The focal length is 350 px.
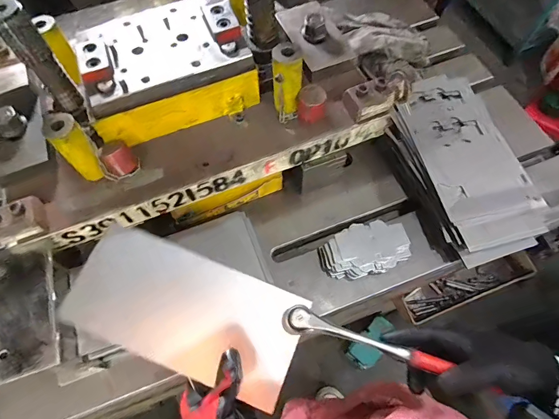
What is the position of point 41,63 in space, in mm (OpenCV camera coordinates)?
(-299, -182, 435)

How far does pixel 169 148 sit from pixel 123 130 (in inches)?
2.66

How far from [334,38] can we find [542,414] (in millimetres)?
551

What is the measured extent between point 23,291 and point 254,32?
1.547 ft

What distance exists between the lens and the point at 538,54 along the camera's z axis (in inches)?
90.89

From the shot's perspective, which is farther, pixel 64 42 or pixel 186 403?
pixel 64 42

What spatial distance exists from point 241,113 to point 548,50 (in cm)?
253.2

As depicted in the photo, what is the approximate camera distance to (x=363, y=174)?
0.642 meters

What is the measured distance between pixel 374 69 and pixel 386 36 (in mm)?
62

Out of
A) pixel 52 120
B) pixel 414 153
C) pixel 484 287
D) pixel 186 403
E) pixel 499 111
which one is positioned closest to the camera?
pixel 186 403

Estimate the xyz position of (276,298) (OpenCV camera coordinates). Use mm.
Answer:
(-5, 99, 389)

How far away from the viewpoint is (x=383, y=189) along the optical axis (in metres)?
0.635

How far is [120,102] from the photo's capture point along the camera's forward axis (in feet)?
1.497

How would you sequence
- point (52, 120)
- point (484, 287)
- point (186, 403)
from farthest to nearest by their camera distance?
point (484, 287) > point (52, 120) > point (186, 403)

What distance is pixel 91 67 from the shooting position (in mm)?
463

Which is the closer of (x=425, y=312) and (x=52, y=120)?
(x=52, y=120)

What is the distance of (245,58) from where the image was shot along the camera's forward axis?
1.581 feet

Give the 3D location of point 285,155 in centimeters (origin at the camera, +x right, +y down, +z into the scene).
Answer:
(0.7, -7.8, 52.0)

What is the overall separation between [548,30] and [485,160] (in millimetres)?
2247

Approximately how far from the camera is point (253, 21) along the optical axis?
1.680 ft

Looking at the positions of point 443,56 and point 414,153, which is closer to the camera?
point 414,153

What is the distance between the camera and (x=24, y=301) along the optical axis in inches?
16.58

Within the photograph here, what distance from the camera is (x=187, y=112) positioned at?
0.525 m
